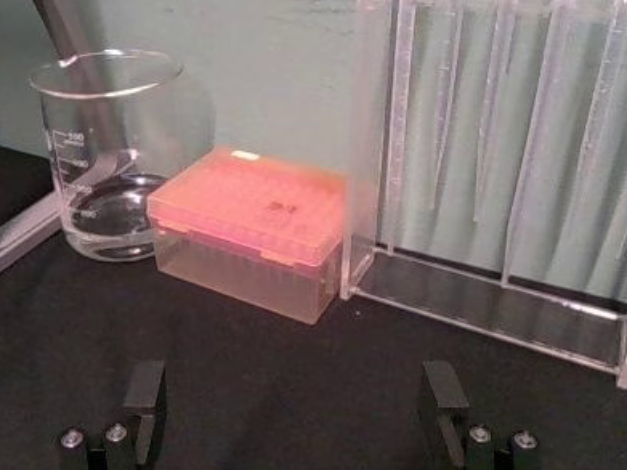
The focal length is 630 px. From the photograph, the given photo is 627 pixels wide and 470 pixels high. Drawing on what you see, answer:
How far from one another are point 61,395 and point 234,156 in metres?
0.184

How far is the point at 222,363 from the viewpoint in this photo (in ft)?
1.087

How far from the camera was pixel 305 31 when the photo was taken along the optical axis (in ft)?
1.232

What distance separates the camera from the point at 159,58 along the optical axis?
0.401m

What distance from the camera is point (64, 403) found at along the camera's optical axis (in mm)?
304

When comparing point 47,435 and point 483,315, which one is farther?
point 483,315

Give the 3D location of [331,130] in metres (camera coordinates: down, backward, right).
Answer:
(-0.067, -0.402, 0.011)

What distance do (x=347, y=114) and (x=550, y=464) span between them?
0.714 ft

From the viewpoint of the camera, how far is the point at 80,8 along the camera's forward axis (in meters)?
0.435

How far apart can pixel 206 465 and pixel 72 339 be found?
0.372ft

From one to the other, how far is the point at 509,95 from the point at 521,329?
0.418 ft

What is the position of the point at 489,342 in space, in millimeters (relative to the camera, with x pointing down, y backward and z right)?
(57, -351, 93)

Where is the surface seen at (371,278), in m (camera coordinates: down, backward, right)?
(0.026, -0.393, 0.034)

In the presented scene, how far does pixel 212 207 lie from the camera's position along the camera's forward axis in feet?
1.194

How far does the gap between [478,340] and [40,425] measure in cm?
22.6

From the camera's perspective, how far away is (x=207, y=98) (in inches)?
16.91

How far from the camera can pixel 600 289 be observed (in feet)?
1.245

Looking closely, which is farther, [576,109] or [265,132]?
[265,132]

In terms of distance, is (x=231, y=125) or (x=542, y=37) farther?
(x=231, y=125)

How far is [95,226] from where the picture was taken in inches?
15.18

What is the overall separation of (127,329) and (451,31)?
0.240m
